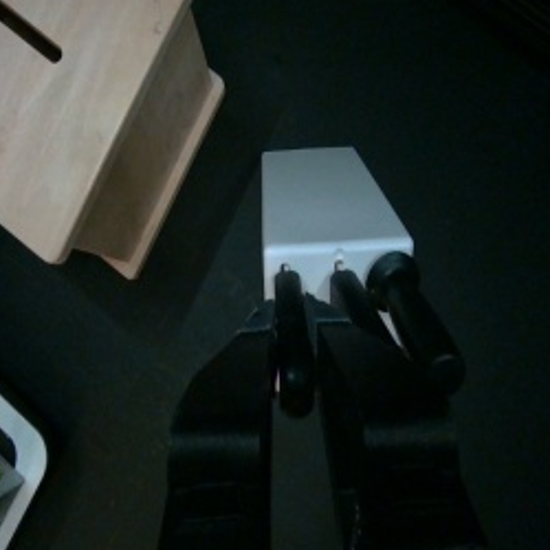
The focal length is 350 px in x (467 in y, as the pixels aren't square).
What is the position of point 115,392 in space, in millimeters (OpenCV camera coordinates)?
(-131, 73, 283)

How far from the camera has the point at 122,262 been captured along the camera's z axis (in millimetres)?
278

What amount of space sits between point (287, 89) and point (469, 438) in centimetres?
26.2

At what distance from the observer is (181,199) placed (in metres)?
0.290

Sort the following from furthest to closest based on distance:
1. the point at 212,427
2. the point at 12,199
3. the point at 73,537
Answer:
1. the point at 73,537
2. the point at 12,199
3. the point at 212,427

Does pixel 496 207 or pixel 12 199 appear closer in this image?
pixel 12 199

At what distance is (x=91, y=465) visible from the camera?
280 millimetres

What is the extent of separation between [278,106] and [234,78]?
0.043 metres

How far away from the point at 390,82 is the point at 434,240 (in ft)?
0.353

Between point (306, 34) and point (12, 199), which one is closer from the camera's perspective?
point (12, 199)

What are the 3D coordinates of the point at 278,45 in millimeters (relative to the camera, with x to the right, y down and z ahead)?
(3, -149, 298)

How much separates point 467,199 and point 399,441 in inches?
10.36

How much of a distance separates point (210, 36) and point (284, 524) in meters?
0.313

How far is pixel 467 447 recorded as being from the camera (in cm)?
27.2

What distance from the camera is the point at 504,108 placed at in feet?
0.947

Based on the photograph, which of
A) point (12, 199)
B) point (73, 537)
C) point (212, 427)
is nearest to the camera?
point (212, 427)

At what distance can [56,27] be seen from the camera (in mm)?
182

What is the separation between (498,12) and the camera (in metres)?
0.294

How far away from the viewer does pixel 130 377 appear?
0.928ft

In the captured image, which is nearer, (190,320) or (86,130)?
(86,130)

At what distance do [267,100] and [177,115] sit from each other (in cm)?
8.6

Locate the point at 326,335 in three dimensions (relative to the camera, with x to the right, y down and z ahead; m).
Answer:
(0.016, 0.014, 0.107)

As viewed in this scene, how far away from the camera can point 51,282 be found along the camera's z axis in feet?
0.947
